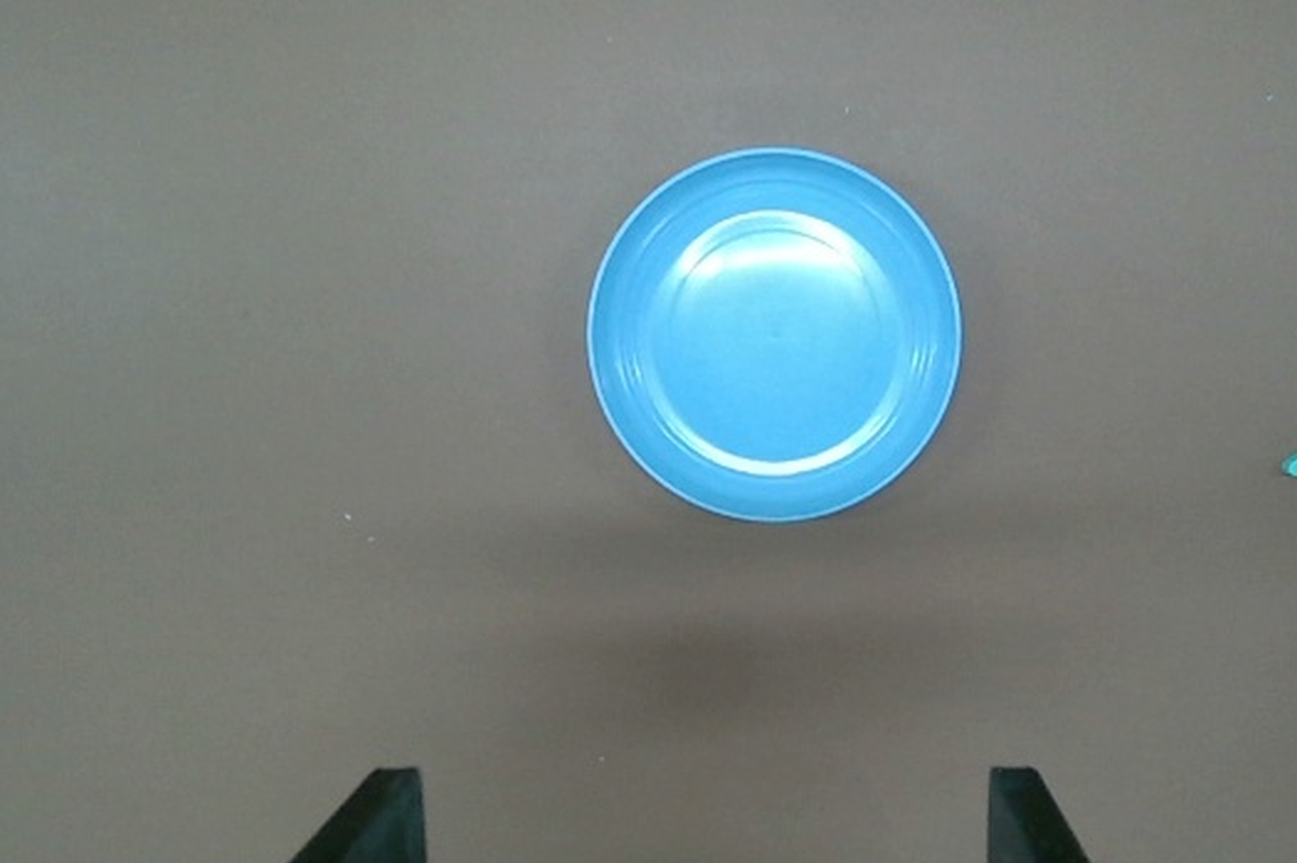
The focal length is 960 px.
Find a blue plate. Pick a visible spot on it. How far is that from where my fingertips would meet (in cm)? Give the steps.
Where the fingertips would meet: at (709, 788), depth ≈ 16.4 cm
Blue plate: at (775, 304), depth ≈ 52.0 cm
Ahead = object depth - fingertip depth = 52.0 - 16.4 = 35.6 cm
Right of the fingertips ≈ 1.4 cm
Down from the fingertips ≈ -12.9 cm
Total distance = √(ahead² + right² + down²) = √(35.6² + 1.4² + (-12.9)²) = 37.9 cm
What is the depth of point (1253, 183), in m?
0.522
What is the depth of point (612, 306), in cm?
51.1
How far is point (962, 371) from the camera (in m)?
0.534
